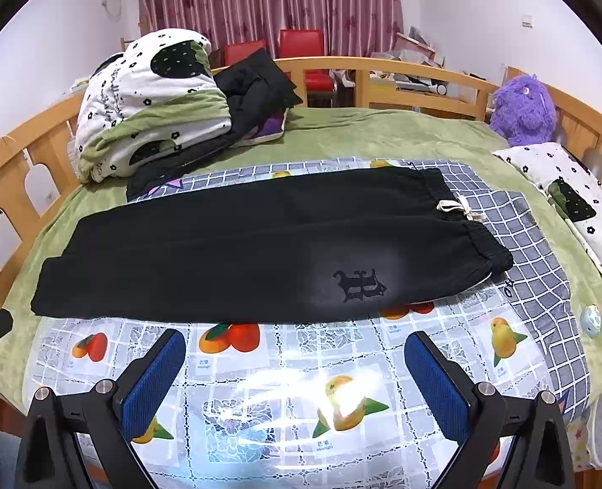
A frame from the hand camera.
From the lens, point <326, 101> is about 1.673 m away.
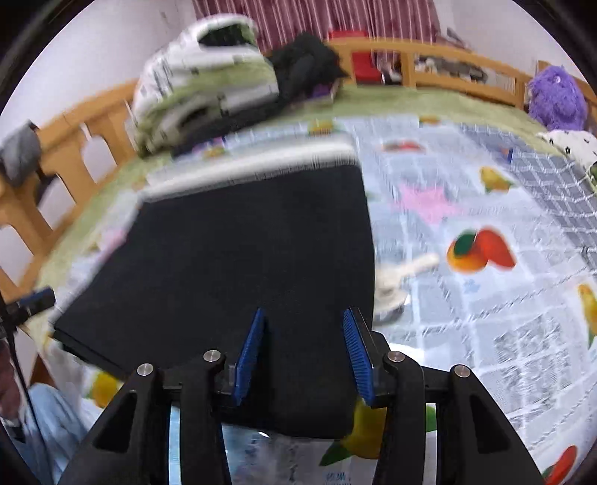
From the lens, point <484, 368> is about 0.103 m away.
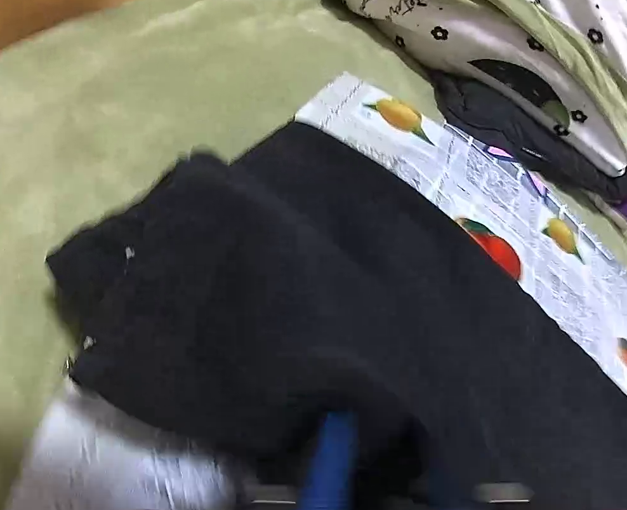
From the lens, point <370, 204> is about 0.258 m away.
